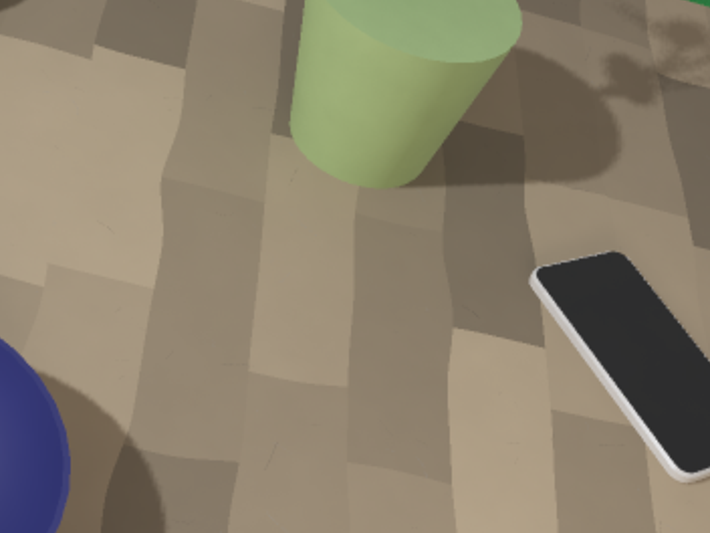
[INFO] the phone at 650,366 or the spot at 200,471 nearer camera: spot at 200,471
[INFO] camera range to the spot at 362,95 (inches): 32.3
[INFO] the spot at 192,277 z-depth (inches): 30.9
